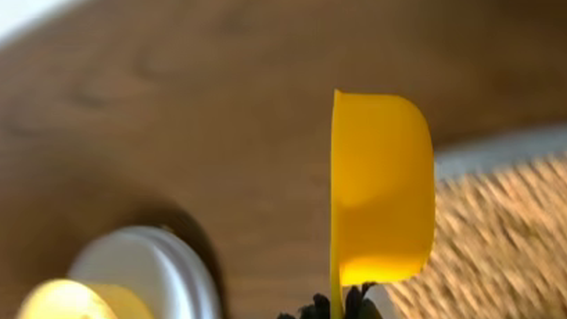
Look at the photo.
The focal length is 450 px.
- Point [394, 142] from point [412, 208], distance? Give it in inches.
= 0.7
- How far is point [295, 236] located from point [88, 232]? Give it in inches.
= 9.1
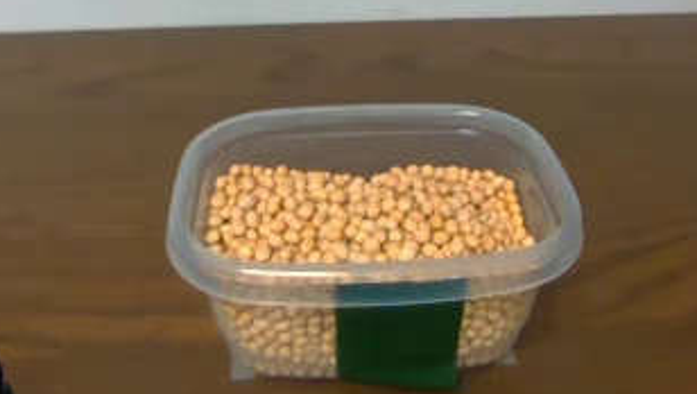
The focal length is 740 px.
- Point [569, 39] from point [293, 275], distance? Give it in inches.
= 15.8
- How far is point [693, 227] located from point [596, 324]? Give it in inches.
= 3.8
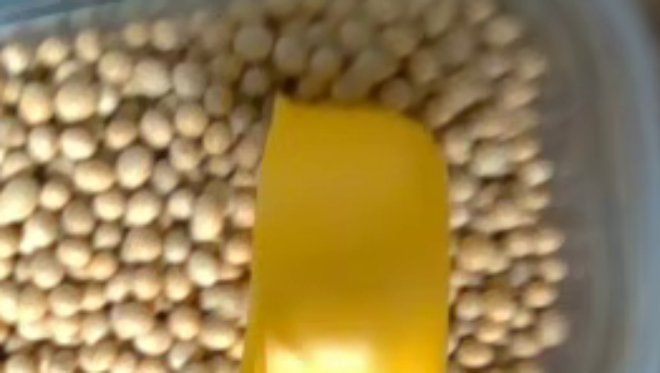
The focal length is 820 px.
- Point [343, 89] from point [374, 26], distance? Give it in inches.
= 0.5
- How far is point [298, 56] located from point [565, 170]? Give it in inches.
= 2.2
